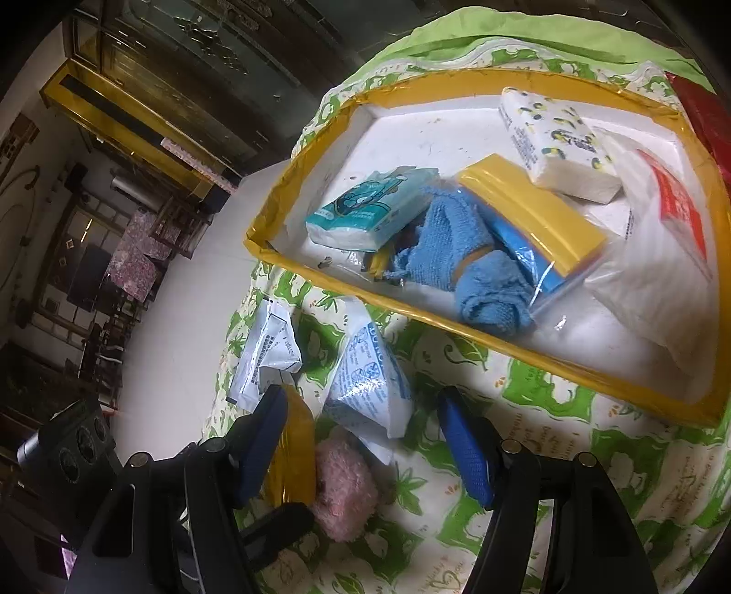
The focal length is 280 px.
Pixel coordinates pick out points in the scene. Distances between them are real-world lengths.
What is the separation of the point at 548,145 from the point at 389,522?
18.4 centimetres

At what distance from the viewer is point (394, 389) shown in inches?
3.72

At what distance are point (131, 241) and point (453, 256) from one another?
3621 mm

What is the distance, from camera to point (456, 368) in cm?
12.1

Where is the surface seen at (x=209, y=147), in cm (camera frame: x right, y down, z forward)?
(-133.3, -147.9, 188.4)

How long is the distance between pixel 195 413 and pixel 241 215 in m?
1.36

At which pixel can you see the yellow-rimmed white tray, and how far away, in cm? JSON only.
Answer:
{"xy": [411, 119], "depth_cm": 19.8}

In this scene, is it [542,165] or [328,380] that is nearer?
[542,165]

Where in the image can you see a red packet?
(704, 119)

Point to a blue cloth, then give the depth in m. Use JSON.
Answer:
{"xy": [471, 270], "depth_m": 0.100}

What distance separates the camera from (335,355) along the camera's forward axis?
16.1 centimetres

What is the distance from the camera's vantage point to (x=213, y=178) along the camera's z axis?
6.691 ft

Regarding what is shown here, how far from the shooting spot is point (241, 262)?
1.50 meters

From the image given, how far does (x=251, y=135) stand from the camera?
61.64 inches

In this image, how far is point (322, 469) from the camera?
0.11 meters

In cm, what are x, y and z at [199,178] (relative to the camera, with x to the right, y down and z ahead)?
(-146.1, -123.5, 200.9)

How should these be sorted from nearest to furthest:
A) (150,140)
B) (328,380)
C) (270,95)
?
1. (328,380)
2. (270,95)
3. (150,140)

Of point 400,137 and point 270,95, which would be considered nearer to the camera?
point 400,137

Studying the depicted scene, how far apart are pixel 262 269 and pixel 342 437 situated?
16.9 centimetres

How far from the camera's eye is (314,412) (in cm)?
15.6
